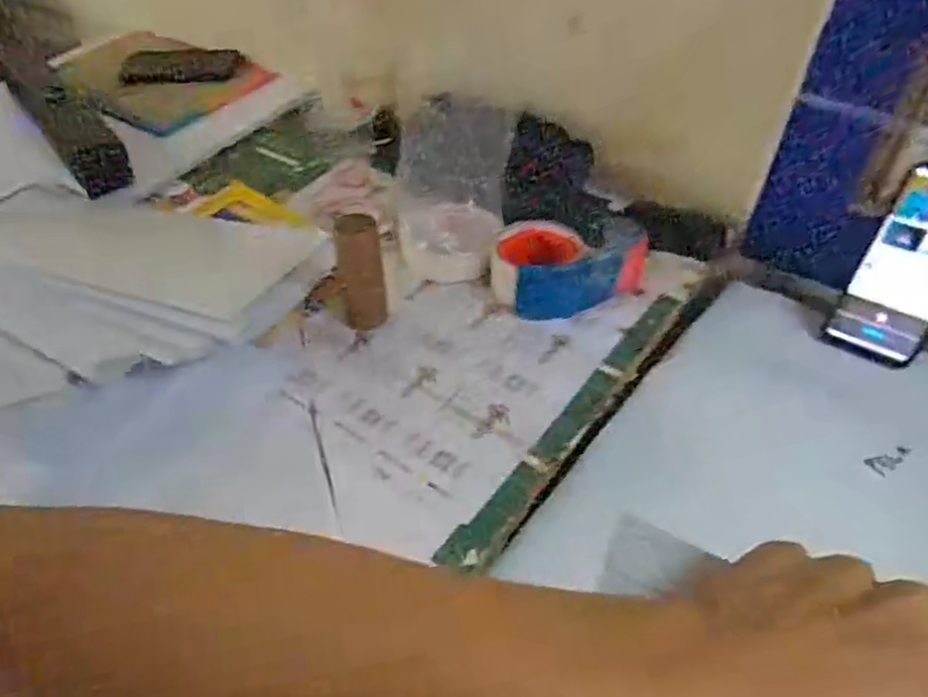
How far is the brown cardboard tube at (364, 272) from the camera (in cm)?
65.6
